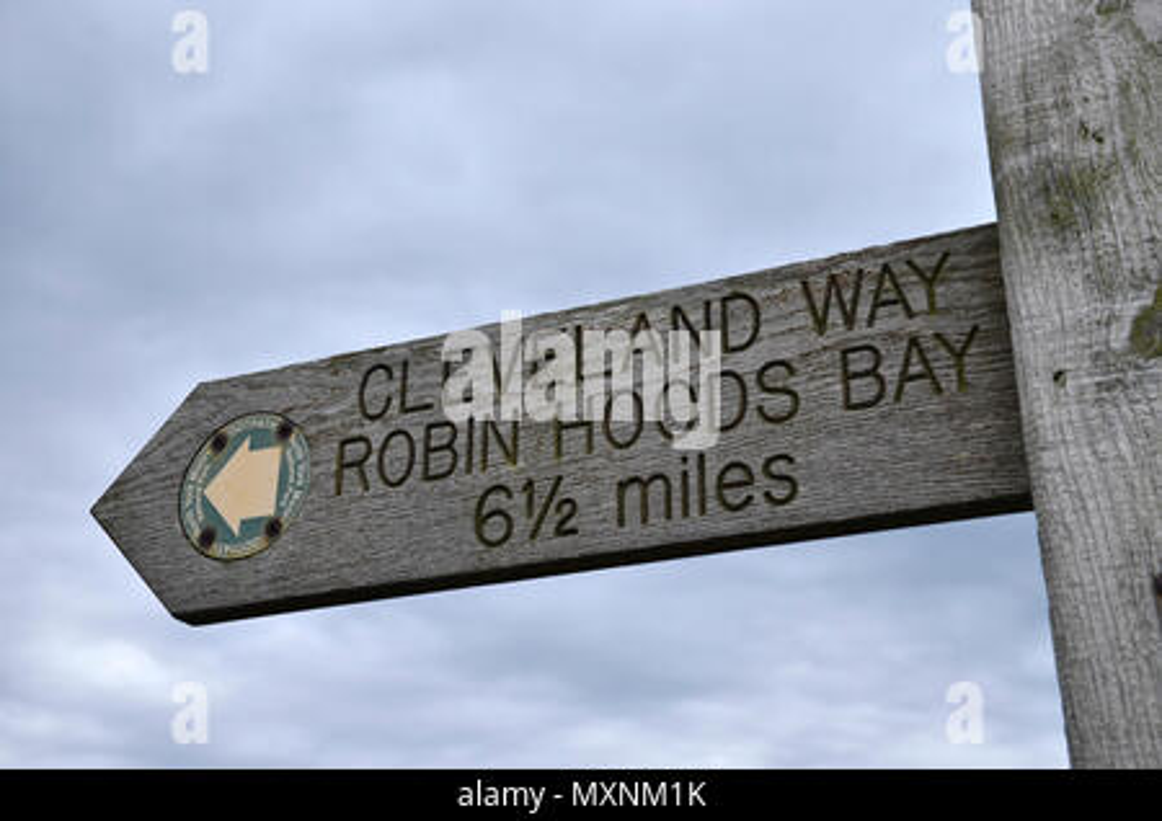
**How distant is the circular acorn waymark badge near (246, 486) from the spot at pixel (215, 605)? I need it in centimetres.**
5.8 centimetres

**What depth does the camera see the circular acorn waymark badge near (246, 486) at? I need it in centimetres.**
87.2 centimetres

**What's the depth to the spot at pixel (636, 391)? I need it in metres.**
0.808 metres

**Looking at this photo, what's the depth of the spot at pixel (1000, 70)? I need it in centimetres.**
75.3 centimetres

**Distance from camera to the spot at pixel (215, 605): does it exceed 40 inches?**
no

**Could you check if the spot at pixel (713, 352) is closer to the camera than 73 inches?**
yes

